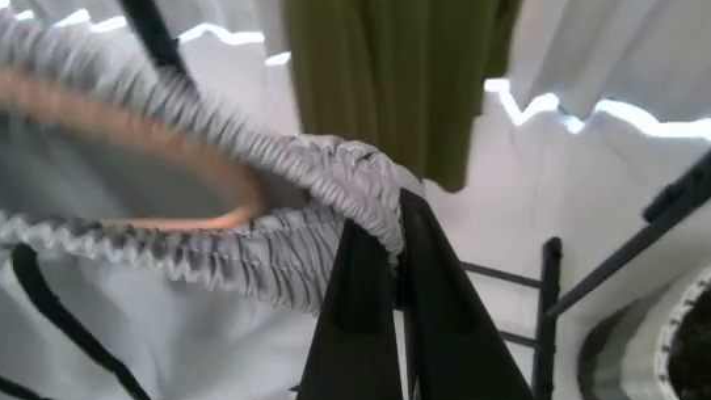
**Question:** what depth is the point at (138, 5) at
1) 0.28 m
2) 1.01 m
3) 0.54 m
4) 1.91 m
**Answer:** 3

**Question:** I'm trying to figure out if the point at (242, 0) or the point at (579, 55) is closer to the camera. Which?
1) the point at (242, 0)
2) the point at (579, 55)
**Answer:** 2

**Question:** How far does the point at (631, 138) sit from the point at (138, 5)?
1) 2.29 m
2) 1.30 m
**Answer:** 2

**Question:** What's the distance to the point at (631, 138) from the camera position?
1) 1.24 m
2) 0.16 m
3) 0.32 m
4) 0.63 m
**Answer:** 1

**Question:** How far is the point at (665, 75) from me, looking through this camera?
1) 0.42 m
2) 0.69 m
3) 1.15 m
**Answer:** 3

